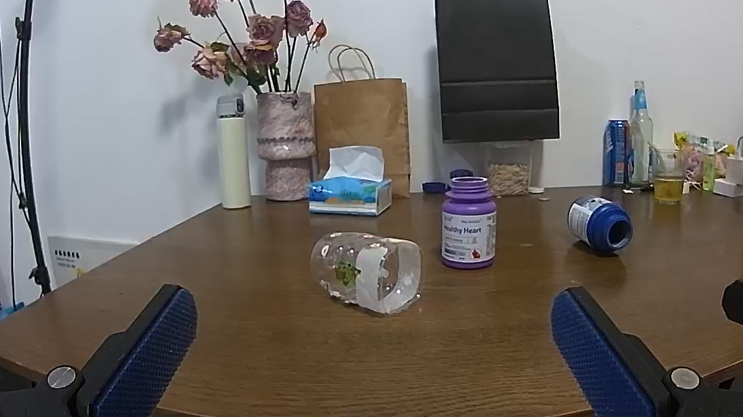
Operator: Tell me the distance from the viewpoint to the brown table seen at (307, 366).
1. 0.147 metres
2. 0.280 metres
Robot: 2
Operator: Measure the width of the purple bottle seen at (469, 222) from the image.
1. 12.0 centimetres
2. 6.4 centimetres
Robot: 2
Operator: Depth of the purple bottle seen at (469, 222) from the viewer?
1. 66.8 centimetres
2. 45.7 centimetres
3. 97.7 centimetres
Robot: 2
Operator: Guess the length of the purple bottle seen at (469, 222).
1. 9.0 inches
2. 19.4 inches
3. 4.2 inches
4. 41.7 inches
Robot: 3
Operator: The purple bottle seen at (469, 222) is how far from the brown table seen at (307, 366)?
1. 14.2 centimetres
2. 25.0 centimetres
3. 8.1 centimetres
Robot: 2
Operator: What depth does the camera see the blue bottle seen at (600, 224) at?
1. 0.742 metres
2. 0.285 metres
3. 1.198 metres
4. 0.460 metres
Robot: 4
